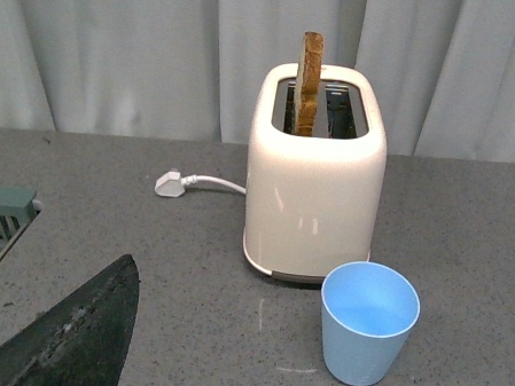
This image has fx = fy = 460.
How much jaw opening does the light blue tapered plastic cup require (cm)?
7.1
What's the z-distance of the light blue tapered plastic cup from the camera (cm)?
40.9
